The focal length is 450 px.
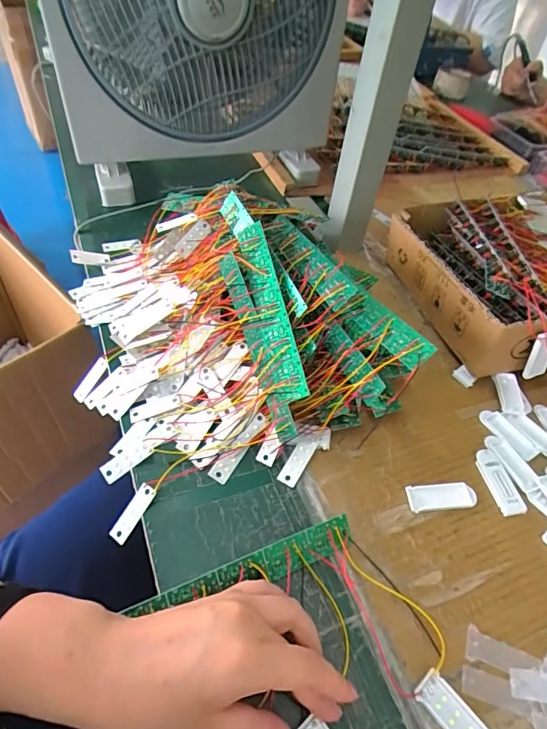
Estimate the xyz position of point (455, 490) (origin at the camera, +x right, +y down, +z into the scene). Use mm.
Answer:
(153, 106, 376)

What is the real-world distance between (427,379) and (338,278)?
6.28 inches

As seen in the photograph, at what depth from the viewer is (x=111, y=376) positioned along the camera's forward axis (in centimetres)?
43.3

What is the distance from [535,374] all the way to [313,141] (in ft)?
1.59

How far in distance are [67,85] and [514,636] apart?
0.84 metres

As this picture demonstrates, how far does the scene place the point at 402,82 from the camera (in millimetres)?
430

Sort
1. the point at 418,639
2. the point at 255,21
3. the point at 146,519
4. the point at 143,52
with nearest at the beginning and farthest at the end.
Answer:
the point at 418,639 < the point at 146,519 < the point at 255,21 < the point at 143,52

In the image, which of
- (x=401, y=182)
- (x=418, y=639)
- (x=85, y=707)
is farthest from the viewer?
(x=401, y=182)

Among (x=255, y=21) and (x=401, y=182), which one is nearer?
(x=255, y=21)

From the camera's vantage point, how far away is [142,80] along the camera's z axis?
0.64 meters

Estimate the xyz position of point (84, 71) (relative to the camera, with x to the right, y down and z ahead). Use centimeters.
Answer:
(-24.4, -37.8, 57.7)

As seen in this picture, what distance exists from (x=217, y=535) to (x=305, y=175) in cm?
55.7

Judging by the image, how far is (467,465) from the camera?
395 mm

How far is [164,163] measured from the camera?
0.63 m

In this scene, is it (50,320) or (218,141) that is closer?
(218,141)

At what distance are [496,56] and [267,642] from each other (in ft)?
5.50

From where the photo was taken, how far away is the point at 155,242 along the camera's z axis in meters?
0.55

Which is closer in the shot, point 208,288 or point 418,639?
point 418,639

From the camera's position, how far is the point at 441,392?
0.45 meters

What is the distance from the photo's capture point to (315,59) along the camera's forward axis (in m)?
0.59

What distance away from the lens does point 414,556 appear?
34.6 cm

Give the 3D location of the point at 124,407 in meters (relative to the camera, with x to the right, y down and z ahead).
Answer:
(-0.137, 0.039, 0.411)

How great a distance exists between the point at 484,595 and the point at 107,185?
0.67 metres
